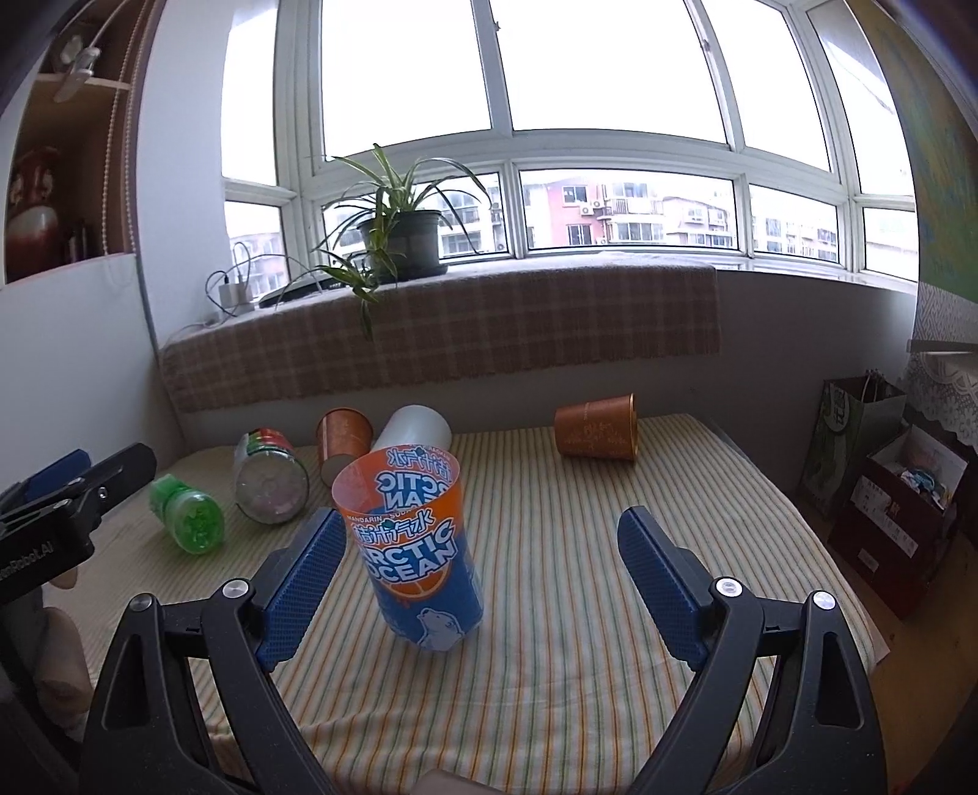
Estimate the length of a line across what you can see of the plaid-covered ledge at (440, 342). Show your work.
True size ≈ 13.3 cm
Opposite edges: (433, 278), (445, 380)
Apparent size = √((445 − 433)² + (380 − 278)²) = 103 px
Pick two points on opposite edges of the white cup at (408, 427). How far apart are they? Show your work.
True size ≈ 6.8 cm
Opposite edges: (383, 428), (449, 427)
Apparent size = √((449 − 383)² + (428 − 427)²) = 66 px
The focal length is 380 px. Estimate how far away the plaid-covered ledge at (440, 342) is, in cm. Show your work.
Depth = focal length × true size ÷ apparent size = 380 × 13.3 ÷ 103 = 49.1 cm
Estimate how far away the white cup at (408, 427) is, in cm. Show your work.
Depth = focal length × true size ÷ apparent size = 380 × 6.8 ÷ 66 = 39.2 cm
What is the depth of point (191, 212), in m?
0.53
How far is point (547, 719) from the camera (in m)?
0.15
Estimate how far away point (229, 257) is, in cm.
68.5
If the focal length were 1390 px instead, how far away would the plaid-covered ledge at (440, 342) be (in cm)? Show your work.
Depth = focal length × true size ÷ apparent size = 1390 × 13.3 ÷ 103 = 179.5 cm
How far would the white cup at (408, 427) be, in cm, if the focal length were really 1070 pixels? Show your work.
Depth = focal length × true size ÷ apparent size = 1070 × 6.8 ÷ 66 = 110.2 cm
